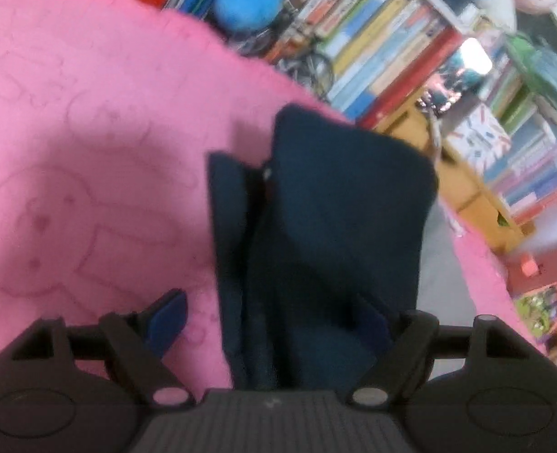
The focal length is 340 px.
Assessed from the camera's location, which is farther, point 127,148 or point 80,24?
point 80,24

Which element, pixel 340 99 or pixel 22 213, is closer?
pixel 22 213

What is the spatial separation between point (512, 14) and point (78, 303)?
0.72 meters

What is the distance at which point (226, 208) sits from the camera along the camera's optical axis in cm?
20.8

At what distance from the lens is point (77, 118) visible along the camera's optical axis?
0.18 meters

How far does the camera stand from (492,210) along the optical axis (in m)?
0.59

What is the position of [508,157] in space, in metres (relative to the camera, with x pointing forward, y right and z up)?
(0.537, 0.443, 0.129)

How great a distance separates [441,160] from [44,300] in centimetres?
56.3

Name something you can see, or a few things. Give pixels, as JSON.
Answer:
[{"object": "navy cloth", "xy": [332, 239]}]

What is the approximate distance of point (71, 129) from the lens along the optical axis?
0.17m

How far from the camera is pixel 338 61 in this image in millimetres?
458

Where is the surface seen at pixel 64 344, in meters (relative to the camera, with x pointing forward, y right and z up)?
(0.073, -0.056, -0.032)

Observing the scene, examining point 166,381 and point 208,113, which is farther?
point 208,113

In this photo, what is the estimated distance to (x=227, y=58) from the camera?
1.161ft

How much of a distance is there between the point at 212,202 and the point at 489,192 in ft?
1.90

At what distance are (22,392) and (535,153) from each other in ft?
2.44

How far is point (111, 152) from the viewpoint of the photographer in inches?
7.09

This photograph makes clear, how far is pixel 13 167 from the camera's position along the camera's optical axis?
0.13 m
